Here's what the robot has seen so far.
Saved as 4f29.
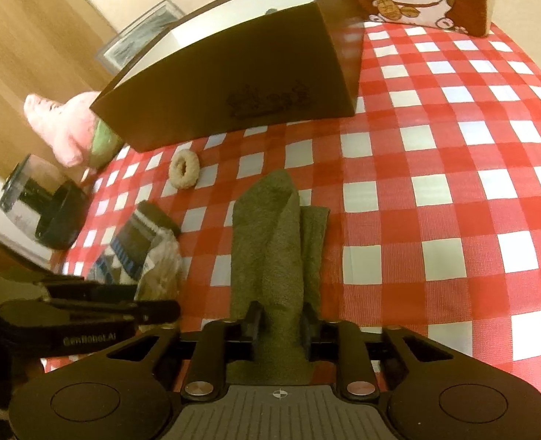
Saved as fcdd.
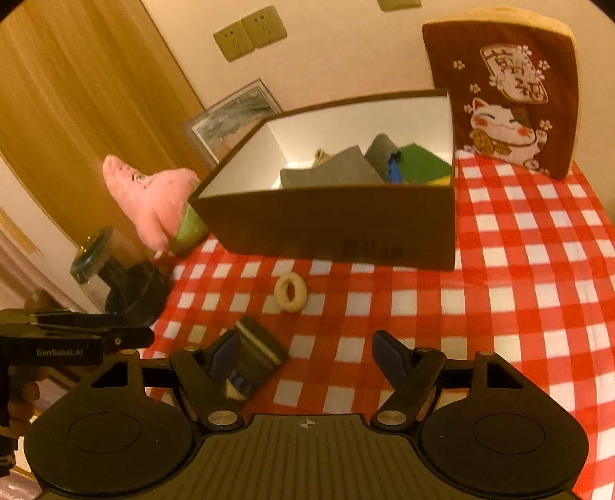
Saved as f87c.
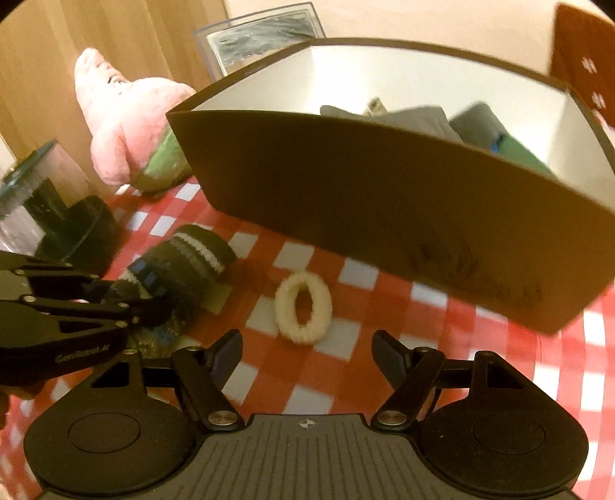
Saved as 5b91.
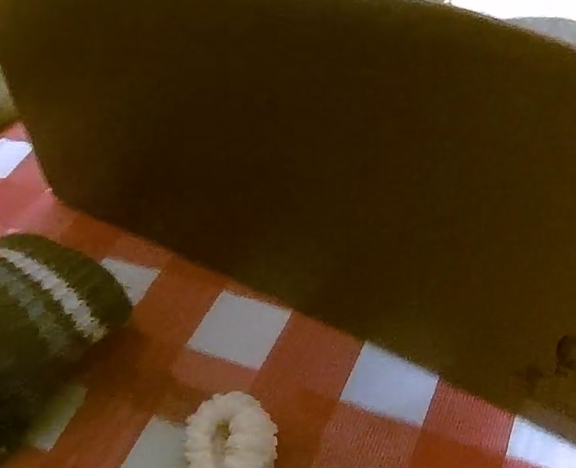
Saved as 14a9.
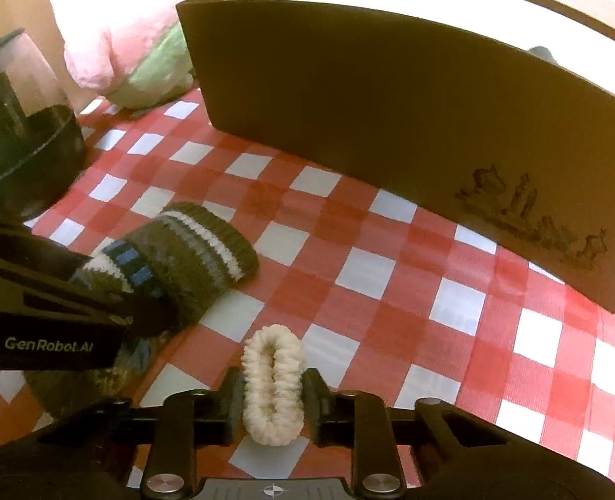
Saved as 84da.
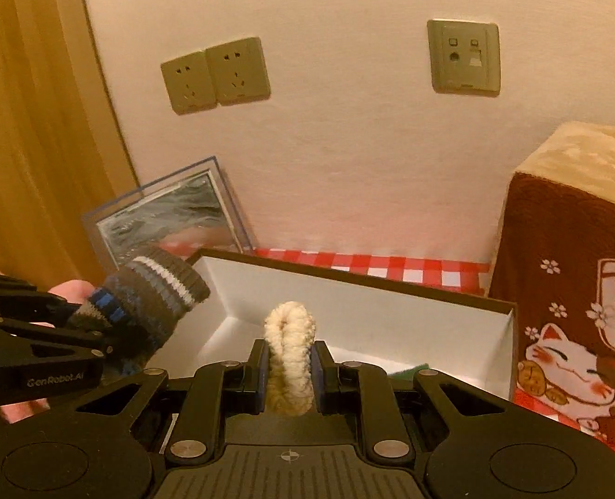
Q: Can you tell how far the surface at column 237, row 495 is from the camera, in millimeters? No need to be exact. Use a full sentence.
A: The estimated depth of the surface at column 237, row 495 from the camera is 43 mm.
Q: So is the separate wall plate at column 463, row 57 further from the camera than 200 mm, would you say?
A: Yes.
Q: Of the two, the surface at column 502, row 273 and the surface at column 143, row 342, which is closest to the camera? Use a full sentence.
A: When the surface at column 502, row 273 and the surface at column 143, row 342 are compared by distance to the camera, the closer is the surface at column 143, row 342.
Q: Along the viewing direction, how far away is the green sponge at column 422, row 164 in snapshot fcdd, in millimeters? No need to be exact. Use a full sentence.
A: The photo places the green sponge at column 422, row 164 in snapshot fcdd at a depth of 359 mm.
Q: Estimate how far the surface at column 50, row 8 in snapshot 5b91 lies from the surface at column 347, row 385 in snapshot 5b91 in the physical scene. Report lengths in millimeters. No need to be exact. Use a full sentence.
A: From the surface at column 347, row 385 in snapshot 5b91 to the surface at column 50, row 8 in snapshot 5b91 it is 152 mm.
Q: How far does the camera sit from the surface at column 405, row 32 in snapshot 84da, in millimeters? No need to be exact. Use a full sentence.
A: Looking through the camera, the surface at column 405, row 32 in snapshot 84da is about 336 mm away.
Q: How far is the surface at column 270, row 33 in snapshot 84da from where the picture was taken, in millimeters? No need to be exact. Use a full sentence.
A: The depth of the surface at column 270, row 33 in snapshot 84da is 382 mm.
